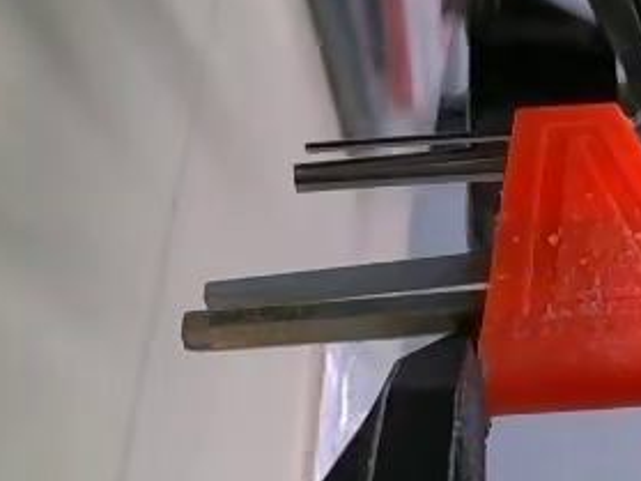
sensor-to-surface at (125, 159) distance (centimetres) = 30.8
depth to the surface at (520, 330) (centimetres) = 9.1
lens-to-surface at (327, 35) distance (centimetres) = 53.2
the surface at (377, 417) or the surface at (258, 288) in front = surface at (377, 417)
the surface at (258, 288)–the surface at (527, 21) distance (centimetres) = 7.8
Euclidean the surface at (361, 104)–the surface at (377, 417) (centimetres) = 50.2
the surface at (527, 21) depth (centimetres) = 15.4
